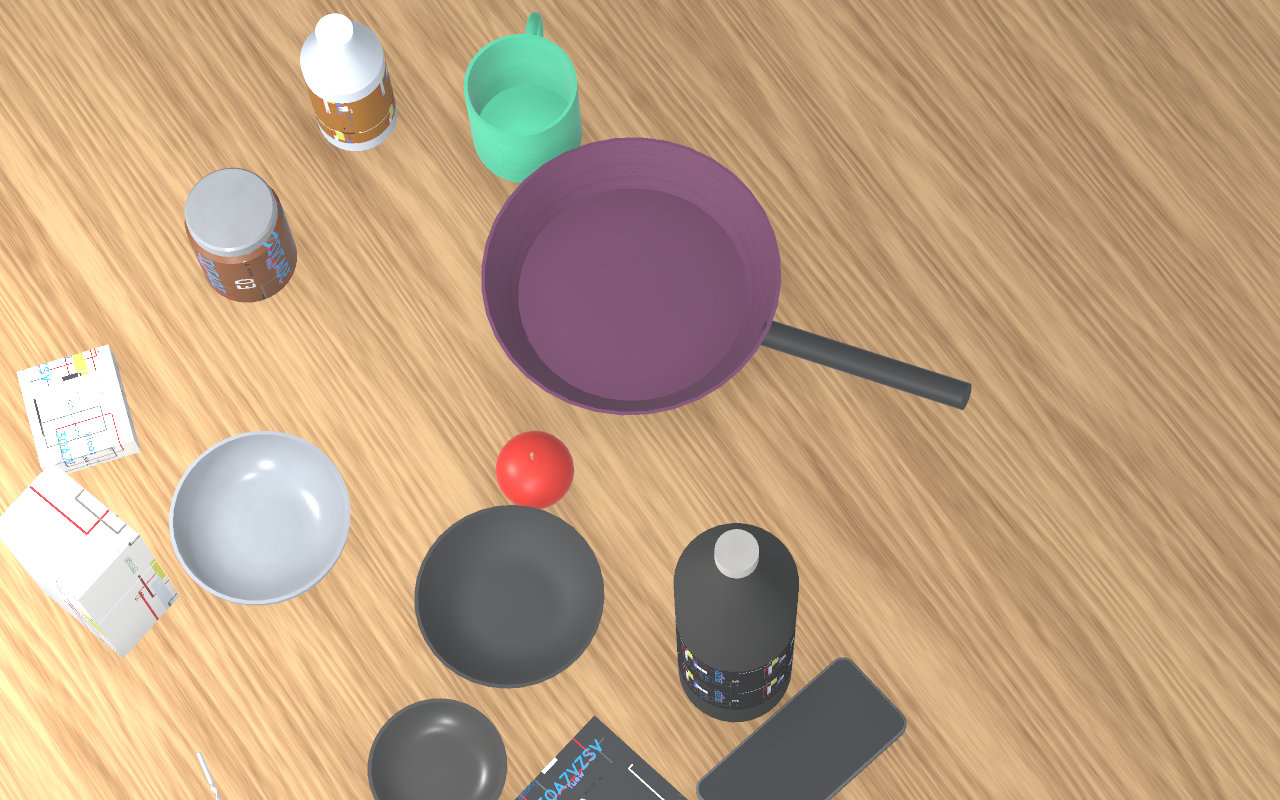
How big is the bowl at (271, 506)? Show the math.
Actual size ≈ 14.1 cm
Edge pixels: (196, 582), (324, 454)
Apparent size = √((324 − 196)² + (582 − 454)²) = 181 px
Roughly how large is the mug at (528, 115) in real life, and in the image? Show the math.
Actual size ≈ 10.5 cm
Edge pixels: (486, 46), (554, 156)
Apparent size = √((554 − 486)² + (156 − 46)²) = 129 px
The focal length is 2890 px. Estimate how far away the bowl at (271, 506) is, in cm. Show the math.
Distance = focal length × actual size / apparent size = 2890 × 14.1 / 181 = 225.1 cm
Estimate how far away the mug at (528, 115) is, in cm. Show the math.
Distance = focal length × actual size / apparent size = 2890 × 10.5 / 129 = 235.2 cm
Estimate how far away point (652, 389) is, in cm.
231.3
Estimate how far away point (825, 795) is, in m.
2.193
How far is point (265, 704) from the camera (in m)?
2.237
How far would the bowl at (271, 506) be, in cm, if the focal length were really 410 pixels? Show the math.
Distance = focal length × actual size / apparent size = 410 × 14.1 / 181 = 31.9 cm
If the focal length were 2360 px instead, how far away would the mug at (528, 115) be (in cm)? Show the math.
Distance = focal length × actual size / apparent size = 2360 × 10.5 / 129 = 192.1 cm
